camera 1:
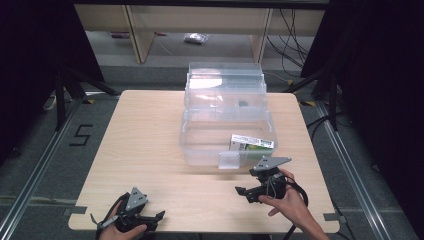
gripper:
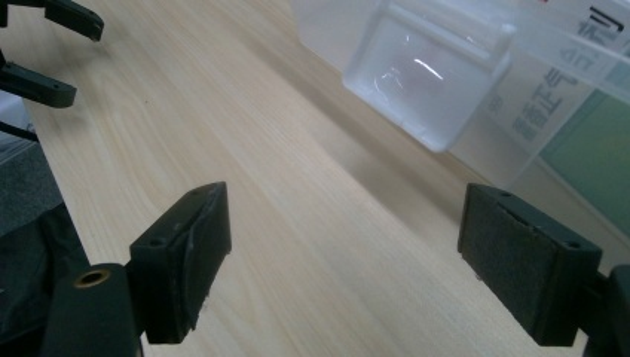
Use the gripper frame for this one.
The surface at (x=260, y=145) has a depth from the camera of 22.9cm.
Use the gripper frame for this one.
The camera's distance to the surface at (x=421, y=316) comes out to 16.6cm.
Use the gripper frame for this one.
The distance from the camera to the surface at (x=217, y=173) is 22.3cm.
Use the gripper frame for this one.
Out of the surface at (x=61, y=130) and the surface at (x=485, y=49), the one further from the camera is the surface at (x=61, y=130).
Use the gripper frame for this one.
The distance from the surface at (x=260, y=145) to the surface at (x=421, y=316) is 14.7cm.
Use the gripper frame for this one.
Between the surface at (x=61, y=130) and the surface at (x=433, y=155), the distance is 28.8cm.
